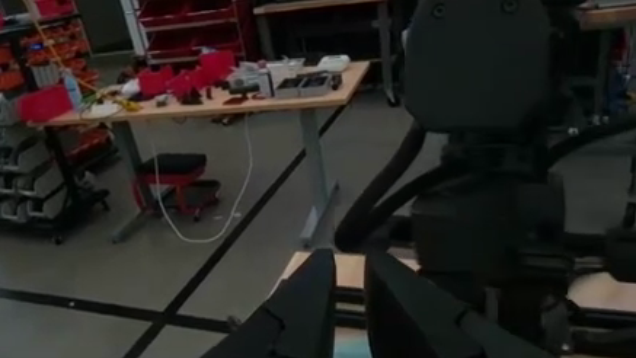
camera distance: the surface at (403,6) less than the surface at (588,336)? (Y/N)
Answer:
N
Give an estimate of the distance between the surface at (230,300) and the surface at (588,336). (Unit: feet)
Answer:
5.8 feet
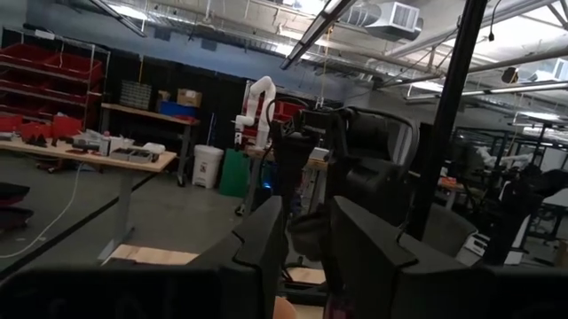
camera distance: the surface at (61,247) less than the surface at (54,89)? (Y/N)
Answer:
Y
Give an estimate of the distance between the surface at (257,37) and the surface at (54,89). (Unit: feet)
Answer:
9.6 feet
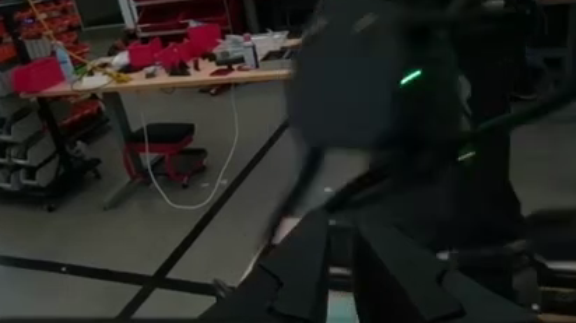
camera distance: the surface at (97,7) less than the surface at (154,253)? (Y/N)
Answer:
N
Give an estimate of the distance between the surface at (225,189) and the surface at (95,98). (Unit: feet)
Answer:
6.0 feet
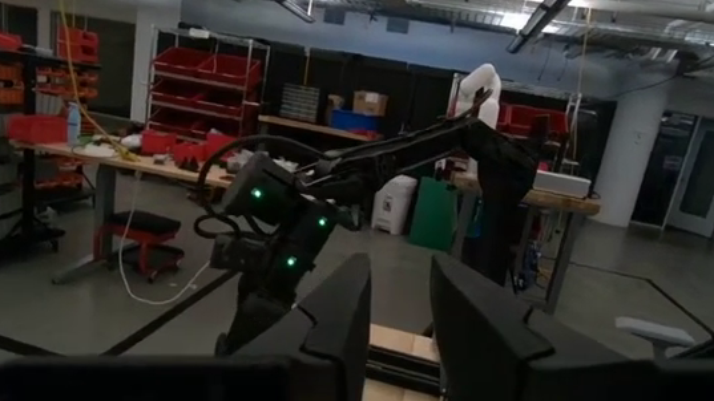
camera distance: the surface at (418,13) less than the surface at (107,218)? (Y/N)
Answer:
N
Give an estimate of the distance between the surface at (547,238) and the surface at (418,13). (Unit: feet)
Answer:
9.7 feet
